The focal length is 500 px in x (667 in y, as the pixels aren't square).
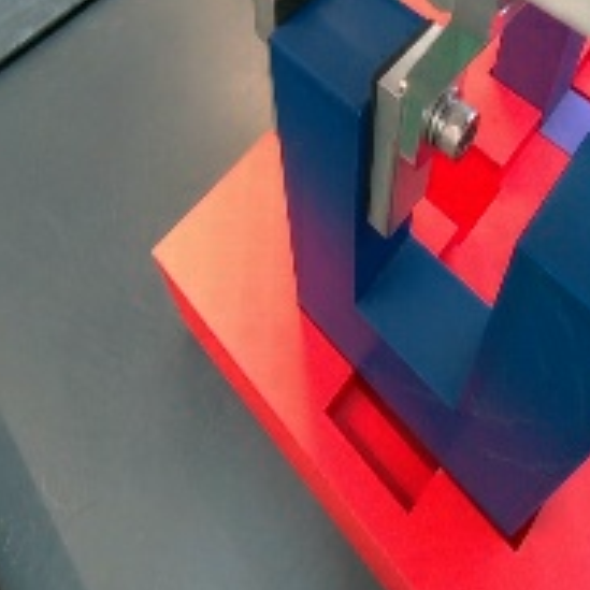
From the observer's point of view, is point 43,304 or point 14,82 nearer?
point 43,304

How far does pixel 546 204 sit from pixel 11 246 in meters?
0.30

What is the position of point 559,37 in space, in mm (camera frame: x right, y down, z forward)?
(115, -84, 207)

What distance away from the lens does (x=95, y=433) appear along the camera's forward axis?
0.26 meters

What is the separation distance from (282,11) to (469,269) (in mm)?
128

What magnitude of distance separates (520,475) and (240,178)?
15.3 cm

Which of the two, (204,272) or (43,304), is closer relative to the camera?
(204,272)

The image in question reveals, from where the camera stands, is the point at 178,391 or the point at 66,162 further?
the point at 66,162

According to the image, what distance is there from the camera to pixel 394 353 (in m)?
0.16

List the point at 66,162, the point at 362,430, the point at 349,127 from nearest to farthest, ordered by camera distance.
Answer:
the point at 349,127
the point at 362,430
the point at 66,162

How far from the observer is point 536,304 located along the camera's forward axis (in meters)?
0.10

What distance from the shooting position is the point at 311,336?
20.3 cm

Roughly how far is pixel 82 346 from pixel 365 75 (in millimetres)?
212

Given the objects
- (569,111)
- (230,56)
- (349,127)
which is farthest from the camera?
(230,56)

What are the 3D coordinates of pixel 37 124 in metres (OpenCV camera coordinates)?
(-0.174, -0.087, 0.342)

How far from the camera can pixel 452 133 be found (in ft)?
0.36

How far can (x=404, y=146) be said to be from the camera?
0.12m

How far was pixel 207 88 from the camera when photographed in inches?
13.29

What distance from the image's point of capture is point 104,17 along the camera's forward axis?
378 millimetres

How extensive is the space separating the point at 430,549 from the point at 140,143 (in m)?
0.25

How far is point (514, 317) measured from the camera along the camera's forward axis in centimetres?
10.9

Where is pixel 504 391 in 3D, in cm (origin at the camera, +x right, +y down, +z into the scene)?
(5.3, 1.8, 12.6)

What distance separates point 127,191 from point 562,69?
245mm
